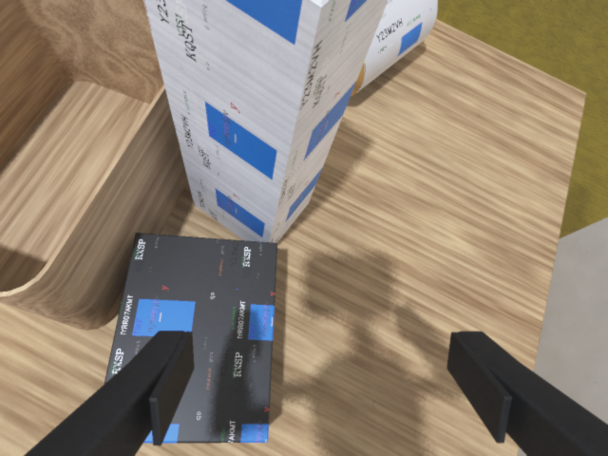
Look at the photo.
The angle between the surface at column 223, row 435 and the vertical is 90 degrees.
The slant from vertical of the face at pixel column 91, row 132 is 90 degrees.
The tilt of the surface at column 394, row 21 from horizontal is 42 degrees.
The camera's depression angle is 66 degrees.
